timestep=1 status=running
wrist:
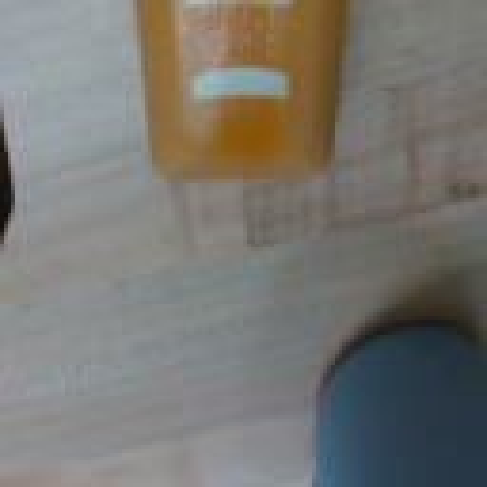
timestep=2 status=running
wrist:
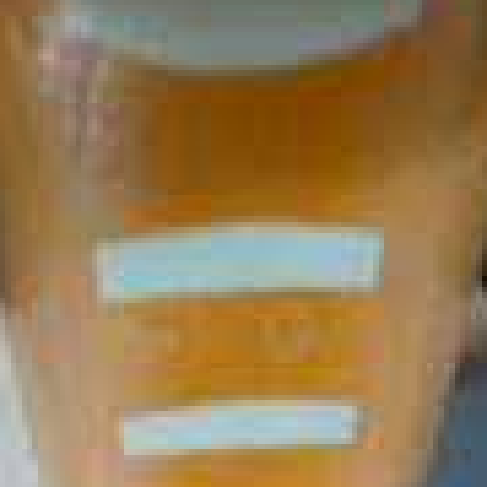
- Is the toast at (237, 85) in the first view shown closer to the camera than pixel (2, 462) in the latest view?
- Yes.
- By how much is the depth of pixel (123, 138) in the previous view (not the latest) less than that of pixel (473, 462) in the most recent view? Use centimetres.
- 3.0 cm.
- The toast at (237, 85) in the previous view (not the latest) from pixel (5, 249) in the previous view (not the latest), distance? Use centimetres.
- 8.7 cm.
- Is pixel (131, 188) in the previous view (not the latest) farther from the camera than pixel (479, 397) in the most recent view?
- No.
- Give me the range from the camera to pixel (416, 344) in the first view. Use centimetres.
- 15.5 cm.
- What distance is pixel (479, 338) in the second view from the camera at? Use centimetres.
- 16.1 cm.
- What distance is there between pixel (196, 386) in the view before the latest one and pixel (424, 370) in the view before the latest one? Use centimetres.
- 8.0 cm.
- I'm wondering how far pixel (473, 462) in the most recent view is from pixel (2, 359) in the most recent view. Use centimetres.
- 10.8 cm.
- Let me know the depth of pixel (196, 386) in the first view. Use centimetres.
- 17.6 cm.
